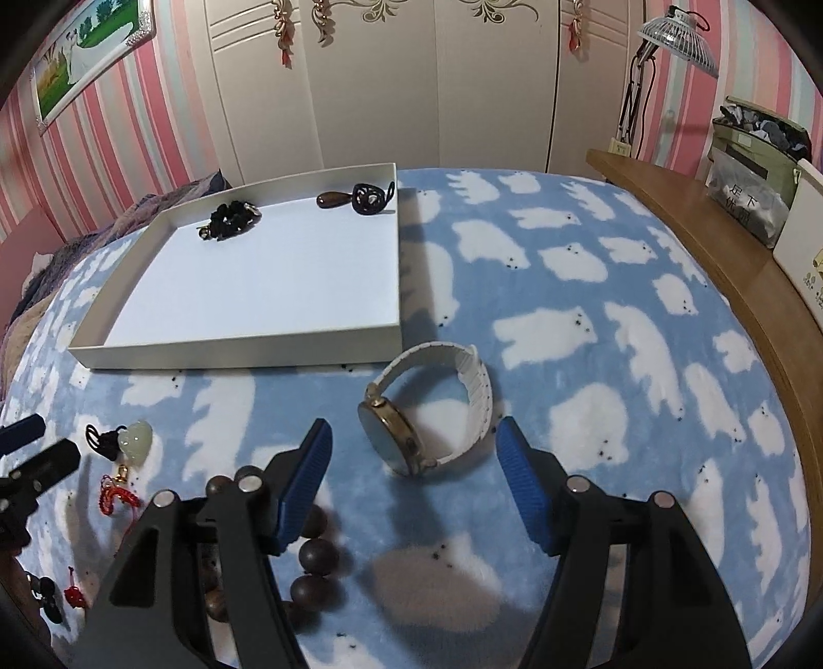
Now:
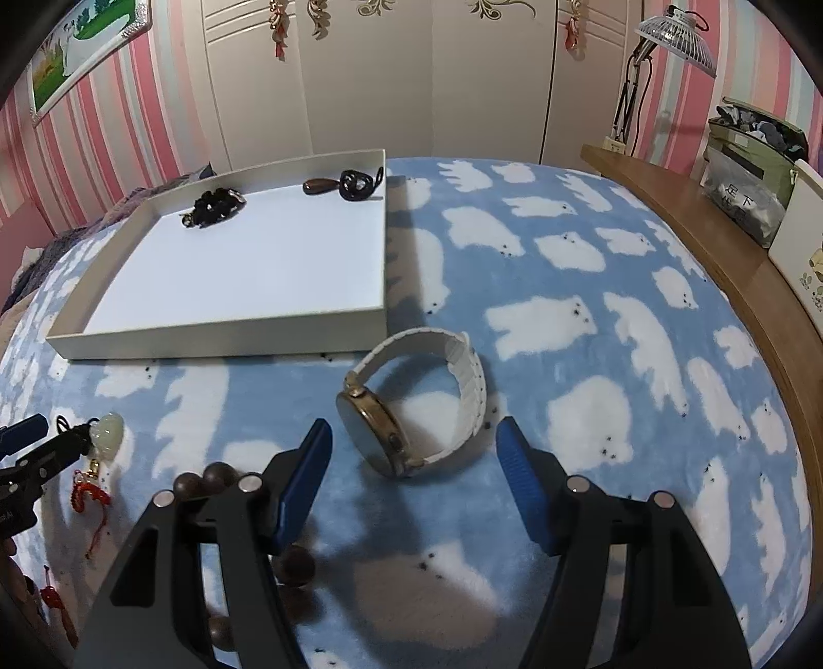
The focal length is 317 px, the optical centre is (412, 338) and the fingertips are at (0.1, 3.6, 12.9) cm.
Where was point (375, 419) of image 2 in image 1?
[394, 426]
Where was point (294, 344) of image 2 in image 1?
[316, 356]
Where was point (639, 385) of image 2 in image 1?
[636, 390]
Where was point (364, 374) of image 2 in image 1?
[383, 385]
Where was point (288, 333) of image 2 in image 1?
[311, 347]
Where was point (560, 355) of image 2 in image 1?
[562, 364]
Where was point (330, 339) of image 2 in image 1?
[349, 351]
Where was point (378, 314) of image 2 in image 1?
[394, 330]
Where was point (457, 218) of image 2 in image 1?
[465, 231]
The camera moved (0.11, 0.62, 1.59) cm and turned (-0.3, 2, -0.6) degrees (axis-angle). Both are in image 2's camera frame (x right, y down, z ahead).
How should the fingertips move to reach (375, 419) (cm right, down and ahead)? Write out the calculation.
In image 1: (394, 426)
Lens distortion: small
Without the rotation = (394, 426) rotated by (0.3, -2, 0.6) degrees = (382, 424)
Disparity in x = 382 − 375 = 7 px, too small to triangulate
Estimated depth ≈ 11.3 cm
Right of the camera = (x − centre x) × depth / focal length = (375 − 412) × 11.3 / 317 = -1.3 cm
Down from the camera = (y − centre y) × depth / focal length = (419 − 338) × 11.3 / 317 = 2.9 cm
From the fingertips = (right, down, depth) − fingertips = (-1.3, 2.9, 11.3) − (0.1, 3.6, 12.9) = (-1.4, -0.7, -1.6) cm
Would the fingertips close on that exact spot? maybe
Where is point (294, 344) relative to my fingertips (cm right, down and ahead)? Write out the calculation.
In image 1: (316, 356)
Lens distortion: too large to triangulate
Estimated depth ≈ 16.3 cm
Right of the camera ≈ -6.3 cm
Down from the camera ≈ 0.3 cm
From the fingertips = (right, down, depth) − fingertips = (-6.3, 0.3, 16.3) − (0.1, 3.6, 12.9) = (-6.4, -3.3, 3.4) cm
Would the fingertips close on that exact spot? no
